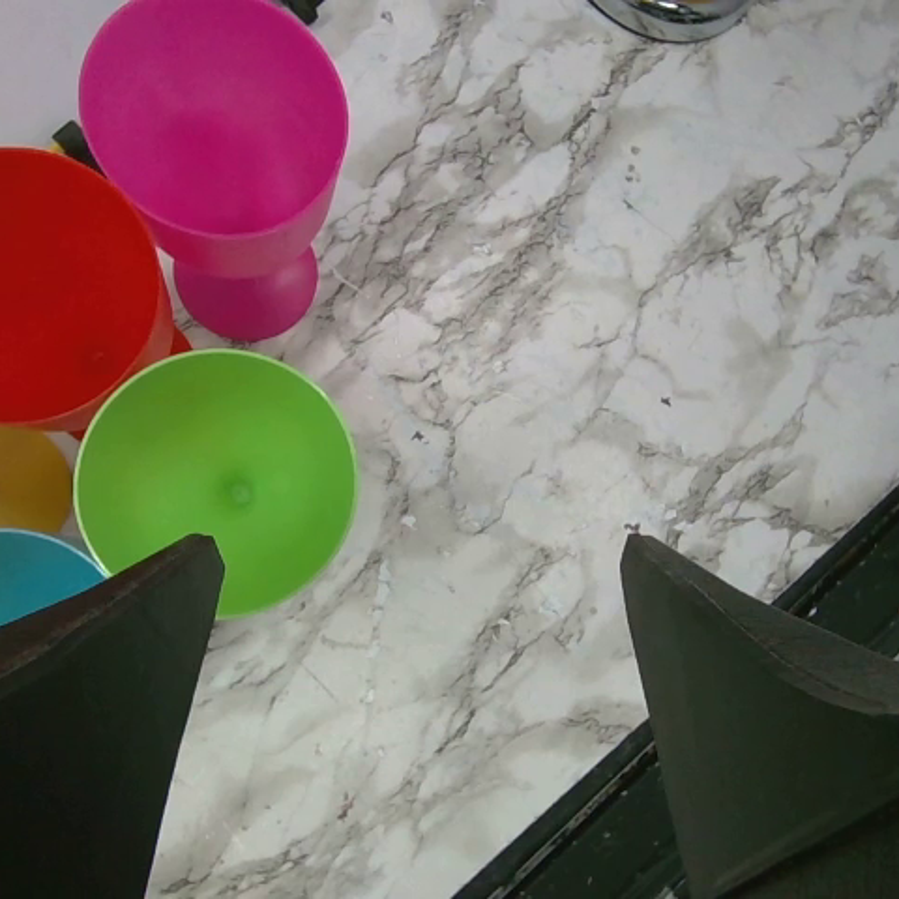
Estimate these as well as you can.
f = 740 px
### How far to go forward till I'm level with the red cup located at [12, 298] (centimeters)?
Approximately 13.0cm

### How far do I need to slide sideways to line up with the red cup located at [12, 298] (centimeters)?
Left: 15.2cm

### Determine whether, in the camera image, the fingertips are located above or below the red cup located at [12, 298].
Below

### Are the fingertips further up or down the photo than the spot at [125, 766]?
Up

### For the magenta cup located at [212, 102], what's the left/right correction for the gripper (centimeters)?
Left: 8.5cm

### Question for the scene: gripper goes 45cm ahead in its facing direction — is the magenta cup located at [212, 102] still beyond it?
No

